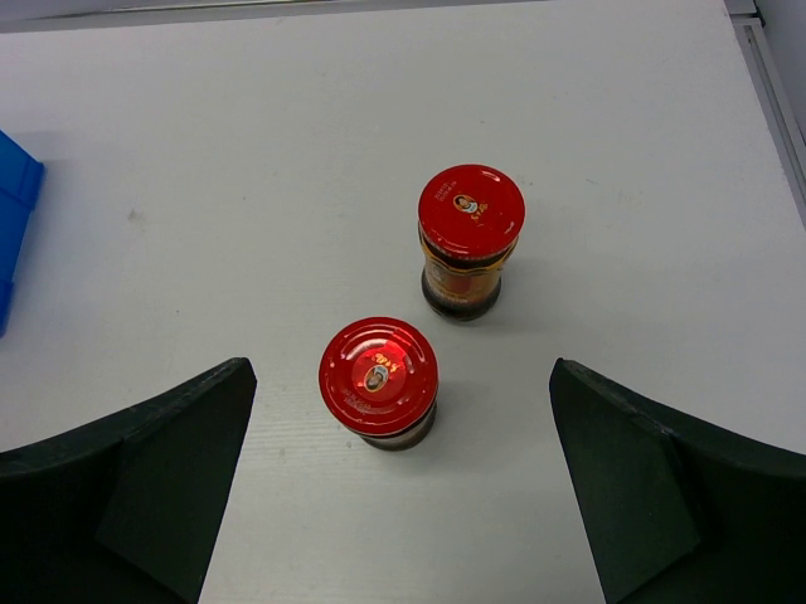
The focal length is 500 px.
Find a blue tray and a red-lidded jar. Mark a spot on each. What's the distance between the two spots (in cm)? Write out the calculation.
Blue tray: at (20, 170), depth ≈ 46.7 cm
Red-lidded jar: at (379, 378), depth ≈ 26.9 cm
Difference across the image ≈ 38.7 cm
Depth difference = 46.7 − 26.9 = 19.8 cm
Distance = √(difference across the image² + depth difference²) = √(38.7² + 19.8²) = 43.5 cm
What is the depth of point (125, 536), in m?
0.08
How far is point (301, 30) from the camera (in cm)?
55.1
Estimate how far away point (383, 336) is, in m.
0.28
